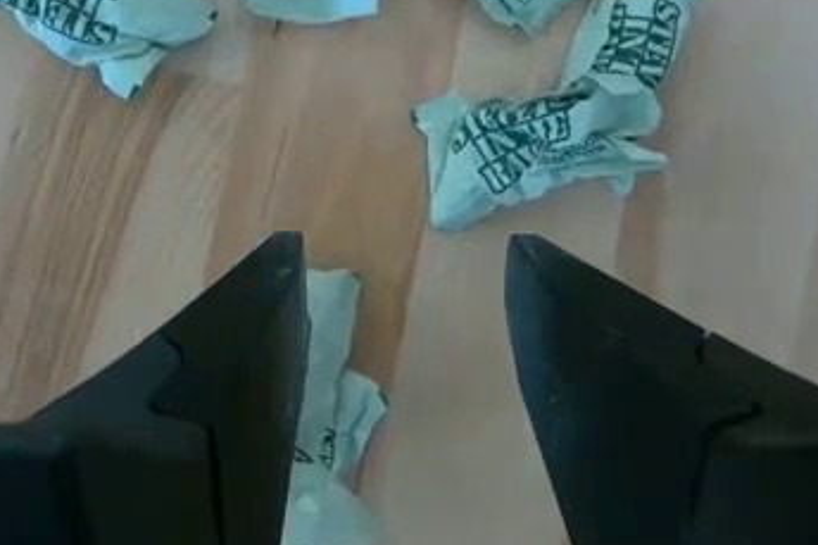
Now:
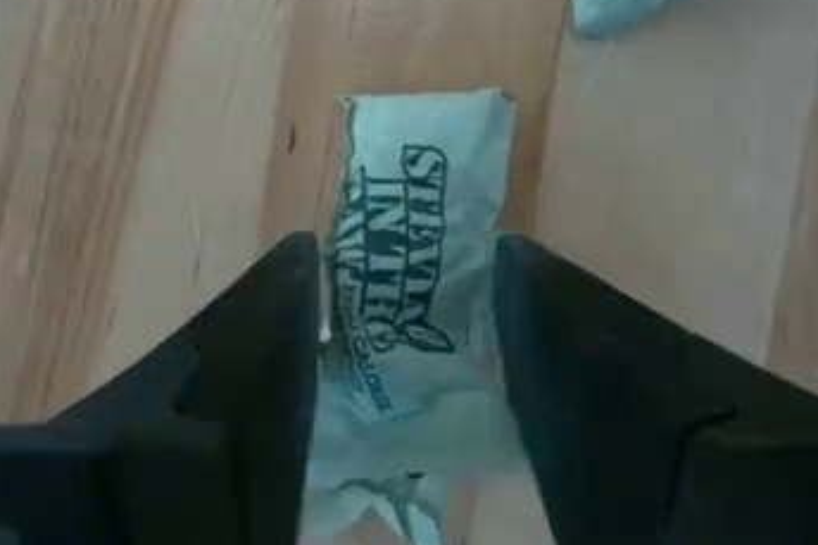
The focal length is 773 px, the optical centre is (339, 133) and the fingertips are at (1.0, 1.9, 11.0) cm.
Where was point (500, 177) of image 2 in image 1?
[347, 335]
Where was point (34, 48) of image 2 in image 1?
[24, 222]
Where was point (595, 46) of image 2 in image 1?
[447, 238]
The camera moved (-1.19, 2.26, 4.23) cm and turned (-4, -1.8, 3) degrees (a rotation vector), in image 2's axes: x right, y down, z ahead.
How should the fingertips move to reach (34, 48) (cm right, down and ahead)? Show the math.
Same point in image 1: (24, 222)
Lens distortion: small
Without the rotation = (24, 222) rotated by (4, 1.8, -3) degrees = (57, 182)
Shift in y = 182 - 48 = 134 px
Pixels from centre = 182 - 133 = 49 px
Depth = (focal length * move down - pixels from centre * move ahead) / shift = (773 * 2.26 - 49 * 4.23) / 134 = (1746.98 - 207.27) / 134 = 1539.71 / 134 = 11.5 cm
Right of the camera = (x - centre x) * depth / focal length = (34 - 339) * 11.5 / 773 = -4.5 cm
Down from the camera = (y - centre y) * depth / focal length = (48 - 133) * 11.5 / 773 = -1.3 cm
Offset = (right, down, depth) - fingertips = (-4.5, -1.3, 11.5) - (1.0, 1.9, 11.0) = (-5.5, -3.2, 0.5) cm
Is that point where the fingertips would close? no
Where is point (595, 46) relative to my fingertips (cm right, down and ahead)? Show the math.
Same point in image 1: (447, 238)
Lens distortion: small
Without the rotation = (447, 238) rotated by (4, 1.8, -3) degrees = (475, 177)
Shift in y = 177 - 46 = 131 px
Pixels from centre = 177 - 133 = 44 px
Depth = (focal length * move down - pixels from centre * move ahead) / shift = (773 * 2.26 - 44 * 4.23) / 131 = (1746.98 - 186.12) / 131 = 1560.86 / 131 = 11.9 cm
Right of the camera = (x - centre x) * depth / focal length = (595 - 339) * 11.9 / 773 = 3.9 cm
Down from the camera = (y - centre y) * depth / focal length = (46 - 133) * 11.9 / 773 = -1.3 cm
Offset = (right, down, depth) - fingertips = (3.9, -1.3, 11.9) - (1.0, 1.9, 11.0) = (2.9, -3.2, 0.9) cm
Is that point where the fingertips would close? no
